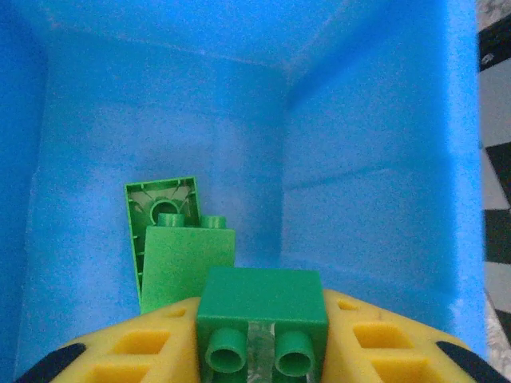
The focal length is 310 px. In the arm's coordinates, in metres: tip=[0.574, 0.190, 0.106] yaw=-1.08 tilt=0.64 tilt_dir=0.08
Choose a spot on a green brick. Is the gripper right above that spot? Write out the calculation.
Green brick: pixel (263, 306)
Going straight down, the gripper lands at: (260, 309)
Gap right in the picture: about -0.004 m
Gap up in the picture: about 0.005 m
Picture right, in the arm's axes = (cos(yaw), sin(yaw)) = (cos(-1.08), sin(-1.08)) = (0.471, -0.882)
Picture up, in the arm's axes = (-sin(yaw), cos(yaw)) = (0.882, 0.471)
Move = gap right * picture right + gap up * picture up = -0.004 * (0.471, -0.882) + 0.005 * (0.882, 0.471) = (0.003, 0.006) m
Goal = tip + move = (0.574, 0.190) + (0.003, 0.006) = (0.577, 0.196) m
Distance to move = sqrt(0.003^2 + 0.006^2) = 0.007 m
Lined up (within 0.02 m)? 0.007 < 0.02, so yes
